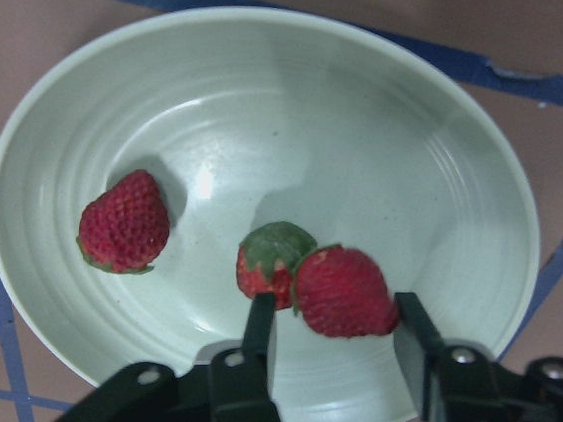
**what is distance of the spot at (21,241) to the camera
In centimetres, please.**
It's about 17.5 centimeters away.

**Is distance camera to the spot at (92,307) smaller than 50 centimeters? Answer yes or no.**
yes

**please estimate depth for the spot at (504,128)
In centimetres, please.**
The camera is 15.5 centimeters from the spot at (504,128).

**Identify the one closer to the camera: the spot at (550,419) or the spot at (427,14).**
Should be the spot at (550,419).

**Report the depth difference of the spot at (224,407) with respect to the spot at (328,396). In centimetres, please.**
Close to -13.4 centimeters.

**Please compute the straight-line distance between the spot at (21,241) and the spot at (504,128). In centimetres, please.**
About 17.8 centimeters apart.

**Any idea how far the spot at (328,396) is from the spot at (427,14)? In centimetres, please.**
I'd say 17.2 centimeters.

